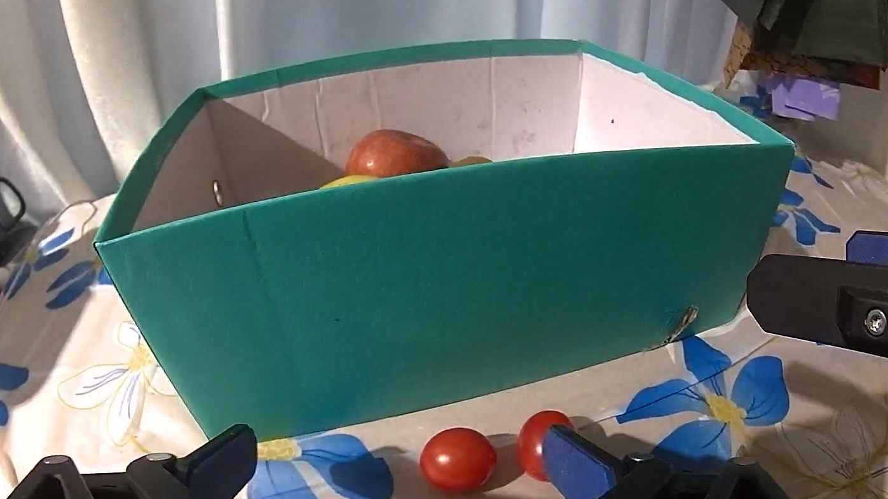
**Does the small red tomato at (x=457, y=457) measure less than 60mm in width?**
yep

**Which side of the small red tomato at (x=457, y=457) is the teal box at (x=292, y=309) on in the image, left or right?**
left

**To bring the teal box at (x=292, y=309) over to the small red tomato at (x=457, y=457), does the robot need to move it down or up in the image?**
down

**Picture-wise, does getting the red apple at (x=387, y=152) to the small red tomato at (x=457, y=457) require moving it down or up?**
down

